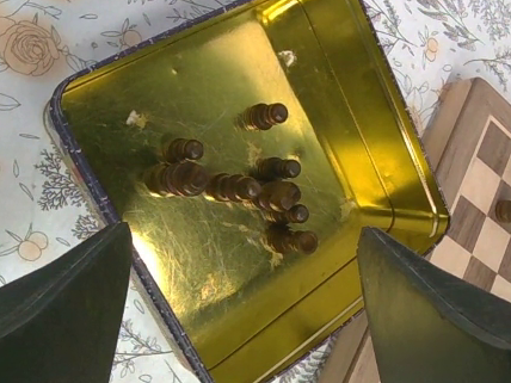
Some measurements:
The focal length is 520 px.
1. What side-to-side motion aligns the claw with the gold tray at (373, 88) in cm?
Right 7.0 cm.
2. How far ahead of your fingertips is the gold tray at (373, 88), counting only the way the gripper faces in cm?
14.3 cm.
